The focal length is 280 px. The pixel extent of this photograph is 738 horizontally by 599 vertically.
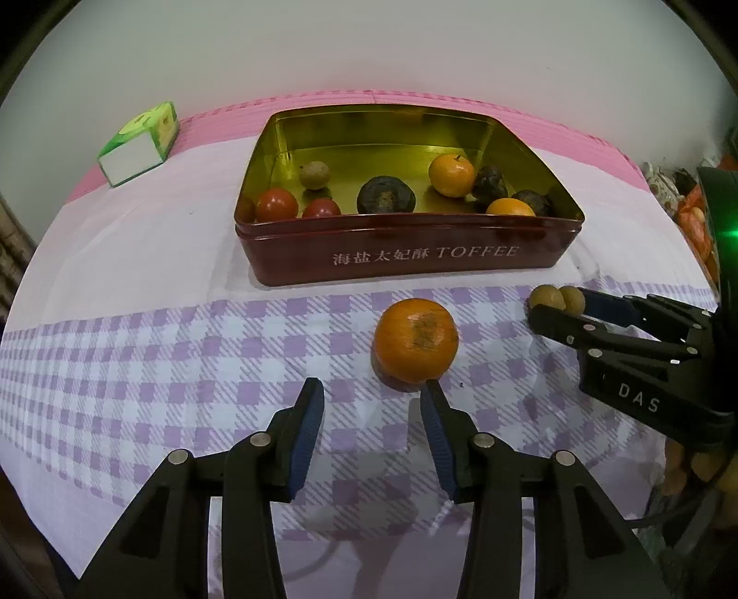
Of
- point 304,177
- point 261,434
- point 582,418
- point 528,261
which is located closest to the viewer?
point 261,434

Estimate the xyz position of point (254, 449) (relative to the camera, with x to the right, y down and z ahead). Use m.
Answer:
(-0.034, 0.040, 0.071)

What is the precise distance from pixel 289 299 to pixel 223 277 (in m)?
0.054

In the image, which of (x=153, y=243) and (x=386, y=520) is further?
(x=153, y=243)

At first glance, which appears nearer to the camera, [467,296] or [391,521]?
[391,521]

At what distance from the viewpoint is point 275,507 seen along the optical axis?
0.354 ft

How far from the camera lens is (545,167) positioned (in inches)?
7.24

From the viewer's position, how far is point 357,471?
12.1 centimetres

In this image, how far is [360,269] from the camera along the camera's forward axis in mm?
168

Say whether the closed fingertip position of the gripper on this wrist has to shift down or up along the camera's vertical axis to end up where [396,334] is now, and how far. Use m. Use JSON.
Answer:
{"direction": "up", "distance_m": 0.025}

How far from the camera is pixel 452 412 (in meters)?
0.090

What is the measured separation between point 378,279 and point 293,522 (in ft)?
0.483

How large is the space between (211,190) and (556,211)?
1.013ft

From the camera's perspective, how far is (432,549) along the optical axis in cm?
10.0

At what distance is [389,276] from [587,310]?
0.146 meters

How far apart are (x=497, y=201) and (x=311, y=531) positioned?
236 millimetres

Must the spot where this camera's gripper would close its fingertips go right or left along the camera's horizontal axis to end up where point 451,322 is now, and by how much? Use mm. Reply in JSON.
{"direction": "right", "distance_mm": 39}

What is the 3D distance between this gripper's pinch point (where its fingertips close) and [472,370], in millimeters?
60

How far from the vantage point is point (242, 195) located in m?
0.142

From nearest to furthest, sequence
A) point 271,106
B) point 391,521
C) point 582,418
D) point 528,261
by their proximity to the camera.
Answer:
point 391,521 → point 582,418 → point 528,261 → point 271,106

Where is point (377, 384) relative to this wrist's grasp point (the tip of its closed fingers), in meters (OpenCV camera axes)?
(0.004, 0.003, 0.013)

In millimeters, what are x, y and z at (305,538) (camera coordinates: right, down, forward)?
(-32, 109, 101)

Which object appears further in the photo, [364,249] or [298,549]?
[364,249]

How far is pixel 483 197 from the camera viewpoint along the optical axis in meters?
0.204

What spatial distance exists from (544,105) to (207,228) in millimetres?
615

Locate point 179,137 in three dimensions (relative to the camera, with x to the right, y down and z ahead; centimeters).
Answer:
(-29.8, -27.1, 30.0)

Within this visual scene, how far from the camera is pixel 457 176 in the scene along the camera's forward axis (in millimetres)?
200
